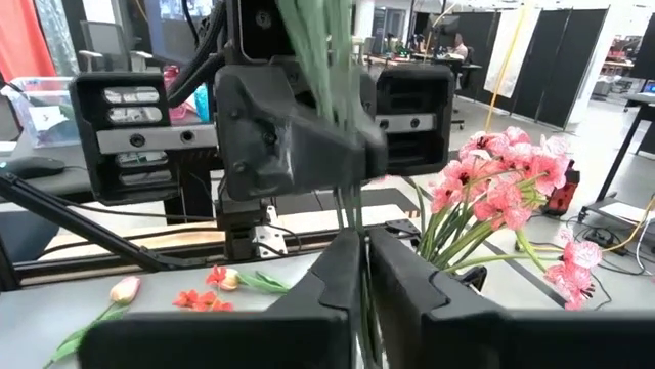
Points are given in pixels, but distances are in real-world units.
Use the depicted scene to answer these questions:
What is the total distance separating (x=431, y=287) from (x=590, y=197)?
3740mm

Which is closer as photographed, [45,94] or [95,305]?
[95,305]

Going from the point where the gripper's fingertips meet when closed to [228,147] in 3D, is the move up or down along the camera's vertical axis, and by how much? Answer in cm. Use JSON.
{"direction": "up", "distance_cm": 3.6}

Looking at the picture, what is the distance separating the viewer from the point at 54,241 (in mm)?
629

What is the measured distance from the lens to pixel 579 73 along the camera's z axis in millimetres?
4521

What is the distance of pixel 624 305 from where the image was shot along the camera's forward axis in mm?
1908

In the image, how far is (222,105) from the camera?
0.143 metres

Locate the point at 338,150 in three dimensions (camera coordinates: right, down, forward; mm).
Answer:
(2, -13, 116)

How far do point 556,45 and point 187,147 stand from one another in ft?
19.380

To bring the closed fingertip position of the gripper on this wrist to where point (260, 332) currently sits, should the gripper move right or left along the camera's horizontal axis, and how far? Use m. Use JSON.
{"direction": "left", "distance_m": 0.018}

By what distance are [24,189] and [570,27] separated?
591.1 cm

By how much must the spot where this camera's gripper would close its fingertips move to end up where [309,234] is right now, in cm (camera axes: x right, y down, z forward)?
(-5.7, 8.5, 60.4)

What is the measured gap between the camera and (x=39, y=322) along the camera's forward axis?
0.471m

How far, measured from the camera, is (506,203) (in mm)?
225

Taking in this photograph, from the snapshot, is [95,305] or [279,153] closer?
[279,153]

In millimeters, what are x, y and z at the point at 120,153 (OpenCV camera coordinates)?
(-94, -15, 146)

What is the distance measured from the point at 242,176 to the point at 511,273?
2.349m

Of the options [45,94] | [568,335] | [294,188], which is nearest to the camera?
[568,335]

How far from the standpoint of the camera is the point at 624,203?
2.814 meters

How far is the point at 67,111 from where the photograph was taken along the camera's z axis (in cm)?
87.7

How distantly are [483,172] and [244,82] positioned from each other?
0.180 m

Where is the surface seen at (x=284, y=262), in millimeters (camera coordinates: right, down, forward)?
(-90, 146, 630)

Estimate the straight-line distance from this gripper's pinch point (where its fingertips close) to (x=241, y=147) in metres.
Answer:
0.074

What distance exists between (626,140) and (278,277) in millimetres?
3265

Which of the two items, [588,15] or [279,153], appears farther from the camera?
[588,15]

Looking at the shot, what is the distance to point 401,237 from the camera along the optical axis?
71.4cm

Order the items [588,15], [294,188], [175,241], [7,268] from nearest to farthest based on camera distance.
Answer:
[294,188]
[7,268]
[175,241]
[588,15]
